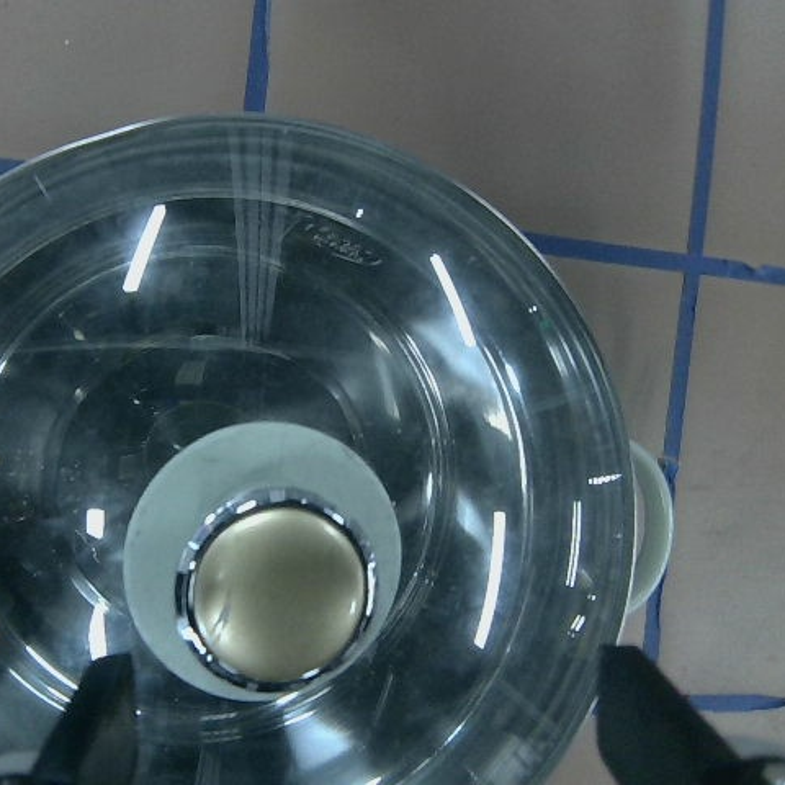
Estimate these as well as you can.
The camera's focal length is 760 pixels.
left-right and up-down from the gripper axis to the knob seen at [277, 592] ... 0.7 inches to the left, 0.6 inches up
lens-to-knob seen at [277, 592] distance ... 6.3 inches
